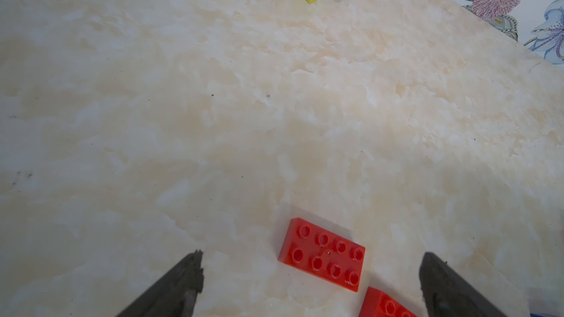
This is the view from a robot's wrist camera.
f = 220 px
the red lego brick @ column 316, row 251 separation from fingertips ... 8.4 centimeters
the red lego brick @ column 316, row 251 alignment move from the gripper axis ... 0.3 centimeters to the right and 6.2 centimeters down
